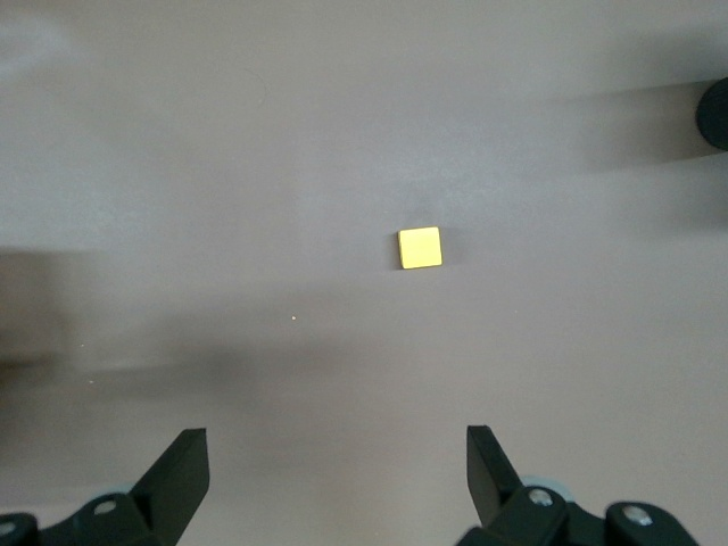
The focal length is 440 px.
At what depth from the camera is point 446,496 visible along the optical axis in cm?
64.1

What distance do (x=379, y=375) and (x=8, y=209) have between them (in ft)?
1.887

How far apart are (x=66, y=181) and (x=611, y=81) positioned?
756 mm

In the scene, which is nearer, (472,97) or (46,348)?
(472,97)

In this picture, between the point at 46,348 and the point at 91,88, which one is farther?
the point at 46,348

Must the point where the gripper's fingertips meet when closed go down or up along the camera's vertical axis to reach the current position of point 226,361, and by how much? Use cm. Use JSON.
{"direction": "down", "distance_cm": 6.4}

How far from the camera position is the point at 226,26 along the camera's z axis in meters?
0.585

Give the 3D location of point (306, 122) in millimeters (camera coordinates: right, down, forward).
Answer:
(-82, -206, 595)

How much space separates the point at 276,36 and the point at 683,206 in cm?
59.4

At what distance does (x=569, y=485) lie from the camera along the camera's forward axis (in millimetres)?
635

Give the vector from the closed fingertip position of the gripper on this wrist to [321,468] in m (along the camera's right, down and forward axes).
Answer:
(-0.056, 0.223, 0.479)

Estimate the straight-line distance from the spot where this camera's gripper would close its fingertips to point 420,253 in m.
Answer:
0.427

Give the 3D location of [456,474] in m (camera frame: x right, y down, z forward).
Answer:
(0.131, 0.292, 0.638)

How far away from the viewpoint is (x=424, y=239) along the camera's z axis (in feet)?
1.873

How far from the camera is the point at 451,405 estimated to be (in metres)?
0.628

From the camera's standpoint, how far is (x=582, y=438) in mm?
627

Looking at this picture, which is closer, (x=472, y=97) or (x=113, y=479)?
(x=472, y=97)

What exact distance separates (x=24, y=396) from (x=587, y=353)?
81.9 cm

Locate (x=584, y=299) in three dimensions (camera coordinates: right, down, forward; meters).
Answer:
(0.301, 0.035, 0.608)

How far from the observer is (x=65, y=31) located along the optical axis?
591 millimetres

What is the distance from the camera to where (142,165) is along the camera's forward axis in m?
0.606

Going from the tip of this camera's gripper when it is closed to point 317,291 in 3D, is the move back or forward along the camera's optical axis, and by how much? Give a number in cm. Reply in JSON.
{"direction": "forward", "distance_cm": 45.3}

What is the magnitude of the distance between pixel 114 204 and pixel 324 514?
542 millimetres

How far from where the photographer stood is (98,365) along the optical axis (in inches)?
25.04

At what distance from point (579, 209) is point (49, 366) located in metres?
0.788
